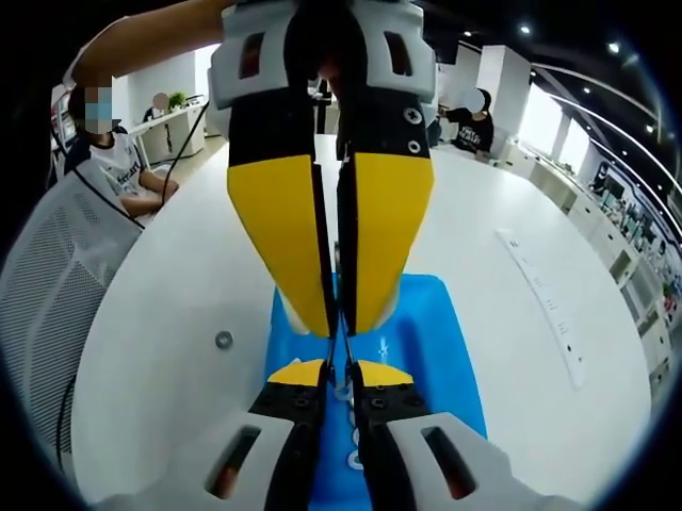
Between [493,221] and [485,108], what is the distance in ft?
5.885

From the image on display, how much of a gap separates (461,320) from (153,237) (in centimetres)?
39.4

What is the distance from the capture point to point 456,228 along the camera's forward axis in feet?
1.020

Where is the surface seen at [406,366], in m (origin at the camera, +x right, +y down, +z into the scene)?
(0.051, 0.084, 0.161)

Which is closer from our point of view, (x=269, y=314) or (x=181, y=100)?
(x=269, y=314)

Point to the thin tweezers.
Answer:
(331, 348)

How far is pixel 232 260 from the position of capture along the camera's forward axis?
0.223 metres

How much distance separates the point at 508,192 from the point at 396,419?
0.673m

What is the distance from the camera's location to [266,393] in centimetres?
7.3

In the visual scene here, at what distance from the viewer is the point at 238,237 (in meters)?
0.249

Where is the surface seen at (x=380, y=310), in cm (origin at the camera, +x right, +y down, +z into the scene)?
(1.1, 1.4, 6.2)

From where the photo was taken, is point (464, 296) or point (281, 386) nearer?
point (281, 386)

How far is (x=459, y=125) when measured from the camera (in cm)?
154.7

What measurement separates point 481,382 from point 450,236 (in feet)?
0.667

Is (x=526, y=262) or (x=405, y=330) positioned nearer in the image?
(x=405, y=330)

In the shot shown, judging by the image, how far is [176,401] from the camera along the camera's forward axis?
0.113 meters

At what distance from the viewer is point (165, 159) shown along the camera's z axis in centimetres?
235.3

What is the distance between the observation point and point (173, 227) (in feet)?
0.824
